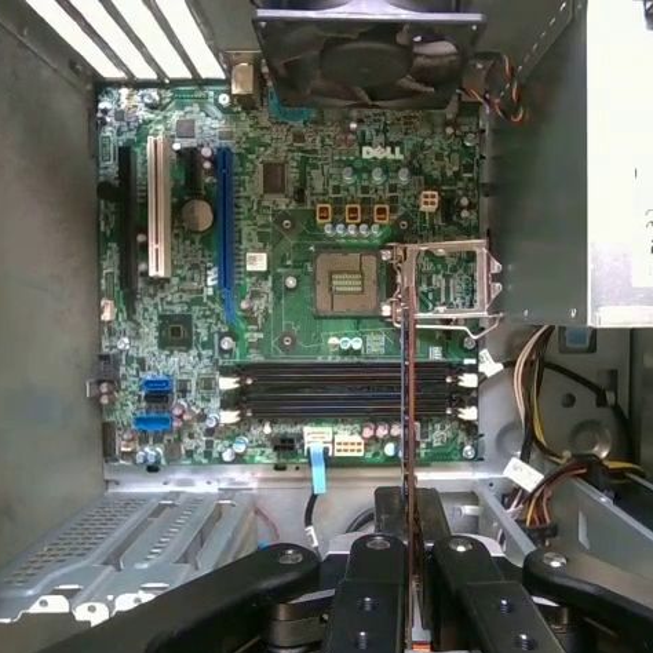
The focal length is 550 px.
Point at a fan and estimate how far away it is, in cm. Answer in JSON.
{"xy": [363, 54], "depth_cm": 24.1}
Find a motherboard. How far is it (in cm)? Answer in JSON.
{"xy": [255, 216], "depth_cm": 34.8}
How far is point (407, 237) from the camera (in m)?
0.351
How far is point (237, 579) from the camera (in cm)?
10.1
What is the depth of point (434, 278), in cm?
35.3
